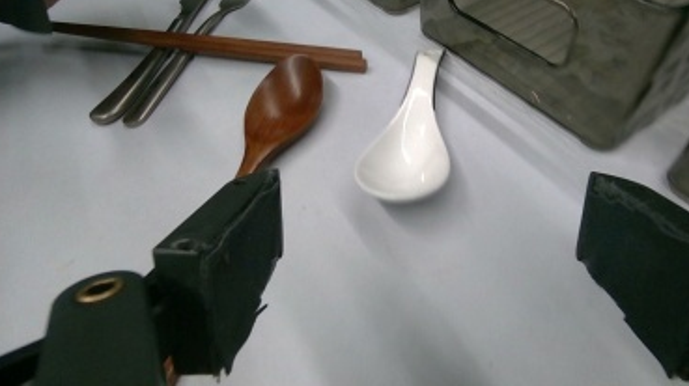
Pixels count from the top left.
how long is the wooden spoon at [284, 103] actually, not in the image around 6.3 centimeters
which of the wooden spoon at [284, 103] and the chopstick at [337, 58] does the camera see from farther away the chopstick
